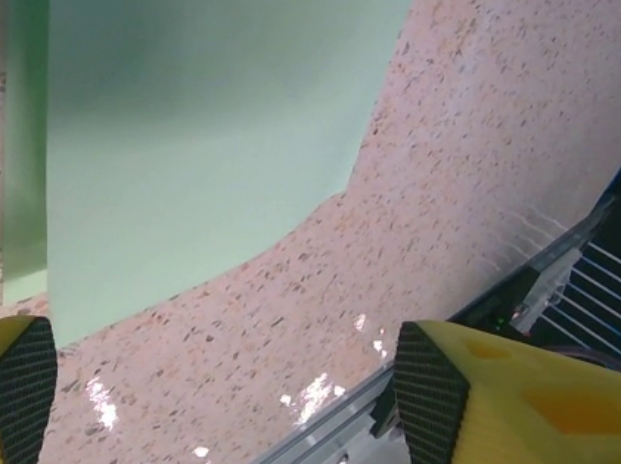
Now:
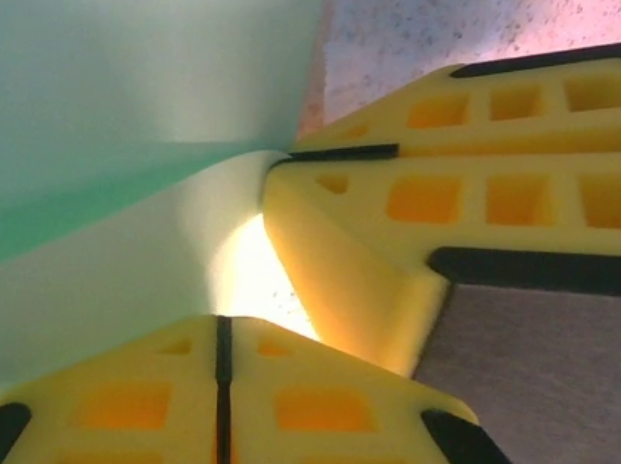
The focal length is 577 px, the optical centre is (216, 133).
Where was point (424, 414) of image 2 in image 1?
on the gripper
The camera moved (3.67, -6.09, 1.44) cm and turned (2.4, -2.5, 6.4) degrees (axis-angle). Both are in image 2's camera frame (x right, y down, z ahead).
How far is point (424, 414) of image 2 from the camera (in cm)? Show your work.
In image 1: it moves with the camera, so can't triangulate
Depth by eye: about 6.1 cm
